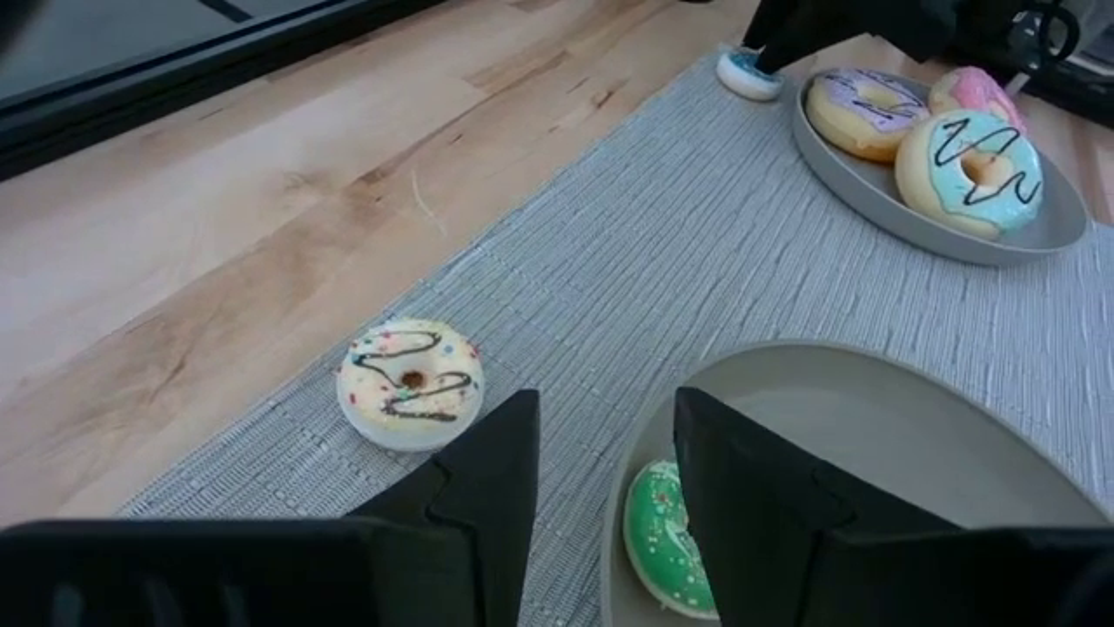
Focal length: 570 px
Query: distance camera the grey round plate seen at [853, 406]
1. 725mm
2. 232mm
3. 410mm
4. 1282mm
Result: 2. 232mm
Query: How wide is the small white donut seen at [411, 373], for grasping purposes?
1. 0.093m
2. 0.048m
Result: 2. 0.048m
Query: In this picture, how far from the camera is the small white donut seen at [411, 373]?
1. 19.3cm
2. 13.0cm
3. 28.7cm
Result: 1. 19.3cm
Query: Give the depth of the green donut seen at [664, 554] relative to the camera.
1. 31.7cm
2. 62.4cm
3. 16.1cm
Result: 3. 16.1cm
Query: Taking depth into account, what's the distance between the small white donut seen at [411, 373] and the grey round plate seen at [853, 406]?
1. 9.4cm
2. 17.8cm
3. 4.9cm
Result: 2. 17.8cm
